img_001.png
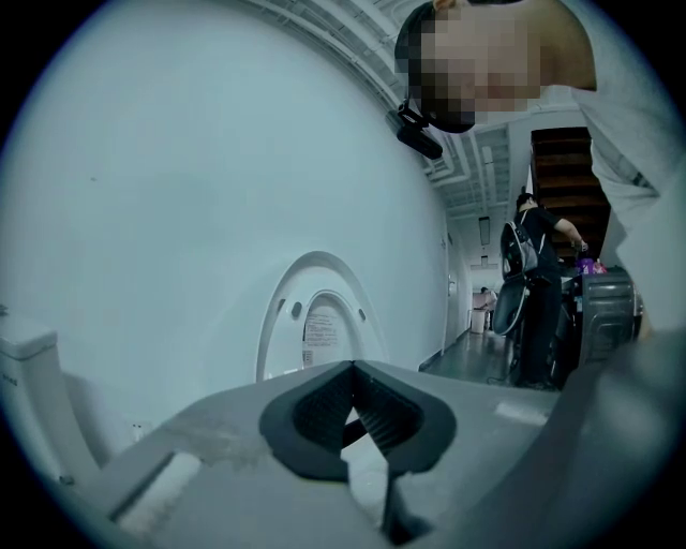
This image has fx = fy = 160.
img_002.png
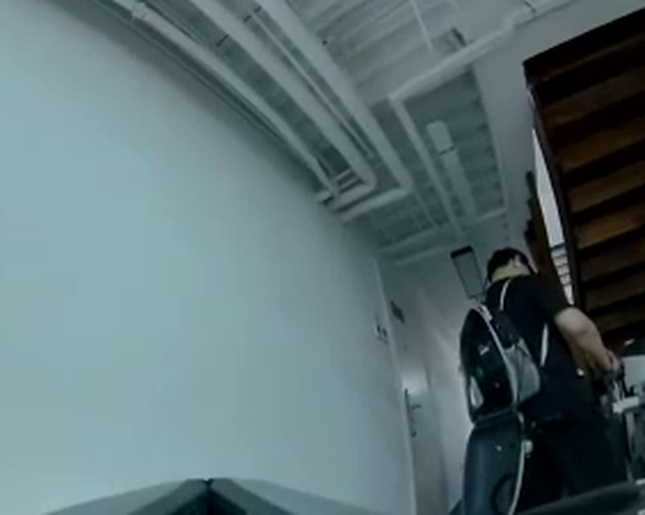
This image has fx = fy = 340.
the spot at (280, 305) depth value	1.33 meters
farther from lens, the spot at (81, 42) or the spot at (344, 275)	the spot at (344, 275)
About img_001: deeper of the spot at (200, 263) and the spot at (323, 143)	the spot at (323, 143)
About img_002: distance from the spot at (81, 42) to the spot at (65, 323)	1.00 meters
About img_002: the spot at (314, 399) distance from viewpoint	1.29 meters
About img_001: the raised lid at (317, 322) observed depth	0.45 meters
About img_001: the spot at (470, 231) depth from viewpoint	2.98 meters
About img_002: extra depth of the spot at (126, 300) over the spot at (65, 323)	0.16 meters
